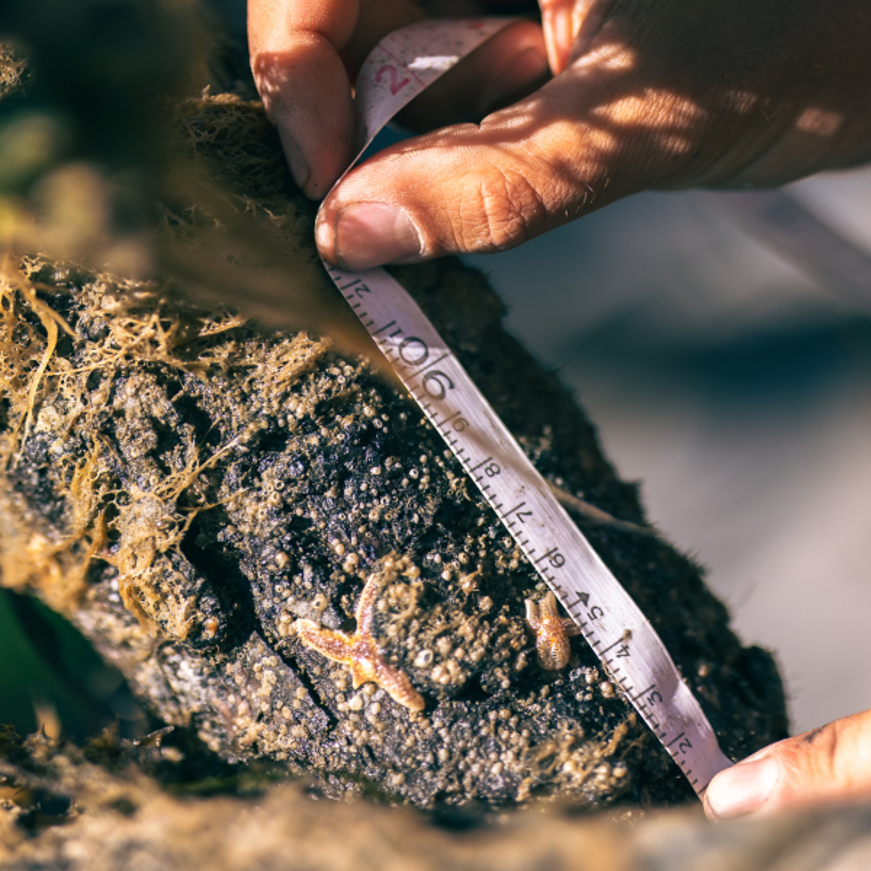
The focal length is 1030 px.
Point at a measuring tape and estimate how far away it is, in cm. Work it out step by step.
Location: (500, 447)
Opposite edges: (359, 71), (698, 787)
Span in the image = √((698 − 359)² + (787 − 71)²) = 792 px
Actual span ≈ 13.7 cm
Distance = focal length × actual span ÷ span in the image = 1030 × 13.7 ÷ 792 = 17.8 cm
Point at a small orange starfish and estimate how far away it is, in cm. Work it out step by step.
Location: (362, 648)
Opposite edges: (307, 619), (417, 709)
Span in the image = √((417 − 307)² + (709 − 619)²) = 142 px
Actual span ≈ 2.3 cm
Distance = focal length × actual span ÷ span in the image = 1030 × 2.3 ÷ 142 = 16.7 cm
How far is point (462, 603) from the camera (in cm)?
16.8
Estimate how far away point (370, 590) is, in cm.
16.5
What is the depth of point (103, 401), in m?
0.162
